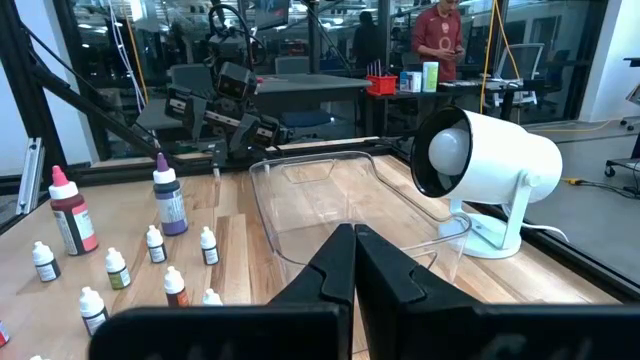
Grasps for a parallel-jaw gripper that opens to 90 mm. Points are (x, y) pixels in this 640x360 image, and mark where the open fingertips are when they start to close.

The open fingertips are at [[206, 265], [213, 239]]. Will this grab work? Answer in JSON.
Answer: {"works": true}

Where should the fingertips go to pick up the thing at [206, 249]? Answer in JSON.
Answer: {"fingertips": [[199, 257], [220, 247]]}

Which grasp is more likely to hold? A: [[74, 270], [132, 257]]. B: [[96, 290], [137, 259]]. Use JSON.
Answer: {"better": "B", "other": "misses"}

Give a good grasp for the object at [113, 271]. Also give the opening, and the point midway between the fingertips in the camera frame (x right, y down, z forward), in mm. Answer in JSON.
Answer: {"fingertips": [[106, 288], [129, 261]], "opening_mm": 47, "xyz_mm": [-233, 106, 363]}

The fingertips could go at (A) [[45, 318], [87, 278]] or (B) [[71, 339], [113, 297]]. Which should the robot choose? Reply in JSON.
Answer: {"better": "B", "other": "misses"}

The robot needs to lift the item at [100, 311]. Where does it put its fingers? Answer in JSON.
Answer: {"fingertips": [[70, 328], [119, 306]]}

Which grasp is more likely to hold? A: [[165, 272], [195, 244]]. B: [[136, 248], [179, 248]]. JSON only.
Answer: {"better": "B", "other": "misses"}

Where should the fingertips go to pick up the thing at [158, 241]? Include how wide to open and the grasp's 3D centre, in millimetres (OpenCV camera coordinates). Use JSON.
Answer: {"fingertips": [[140, 254], [173, 245]], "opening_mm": 39, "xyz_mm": [-212, 87, 409]}

